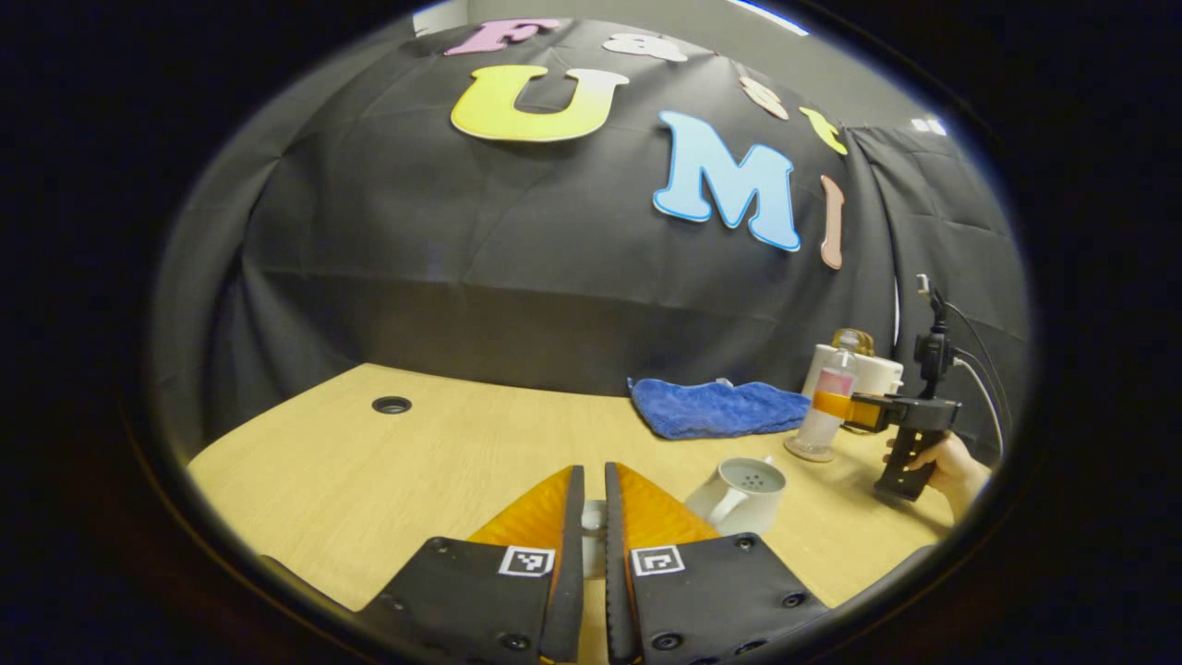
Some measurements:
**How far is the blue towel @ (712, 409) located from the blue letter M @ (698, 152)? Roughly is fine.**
59 centimetres

